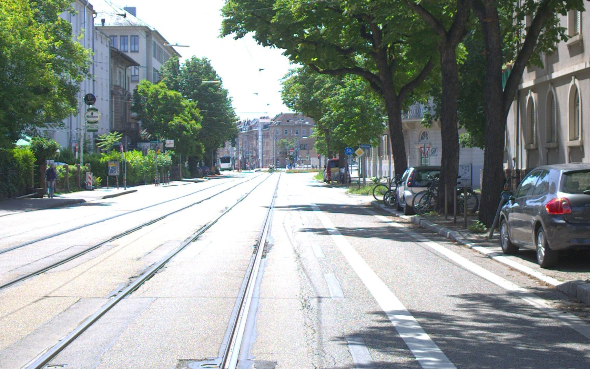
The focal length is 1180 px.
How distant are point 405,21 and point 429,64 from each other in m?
9.80

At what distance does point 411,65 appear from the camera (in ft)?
147

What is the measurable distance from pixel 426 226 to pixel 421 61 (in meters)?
21.7

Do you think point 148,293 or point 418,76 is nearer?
point 148,293

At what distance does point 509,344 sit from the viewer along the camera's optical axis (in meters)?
10.1

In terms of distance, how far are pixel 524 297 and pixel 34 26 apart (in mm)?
36411

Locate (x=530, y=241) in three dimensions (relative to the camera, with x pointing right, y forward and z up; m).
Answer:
(3.84, 19.29, -0.92)

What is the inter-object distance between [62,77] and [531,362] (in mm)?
40036

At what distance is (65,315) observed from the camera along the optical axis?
11.7m

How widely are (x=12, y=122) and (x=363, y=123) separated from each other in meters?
25.5

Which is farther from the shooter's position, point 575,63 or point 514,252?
point 575,63

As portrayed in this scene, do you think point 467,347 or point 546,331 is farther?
point 546,331

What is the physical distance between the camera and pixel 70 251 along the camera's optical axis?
19.8 meters

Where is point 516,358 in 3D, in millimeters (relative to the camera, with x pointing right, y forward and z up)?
(1774, 9482, -1383)

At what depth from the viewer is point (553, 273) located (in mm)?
16230

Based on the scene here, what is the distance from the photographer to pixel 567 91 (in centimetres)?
3684

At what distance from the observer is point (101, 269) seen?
16363mm

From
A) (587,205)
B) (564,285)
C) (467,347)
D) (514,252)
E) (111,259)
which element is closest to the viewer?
(467,347)

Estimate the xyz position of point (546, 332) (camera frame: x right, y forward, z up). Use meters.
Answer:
(2.31, 10.84, -1.35)

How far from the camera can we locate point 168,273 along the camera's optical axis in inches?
633

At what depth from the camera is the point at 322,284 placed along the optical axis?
14547 mm

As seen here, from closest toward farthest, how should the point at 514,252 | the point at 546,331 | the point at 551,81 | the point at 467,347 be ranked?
the point at 467,347, the point at 546,331, the point at 514,252, the point at 551,81

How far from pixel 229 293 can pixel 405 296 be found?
2.00m
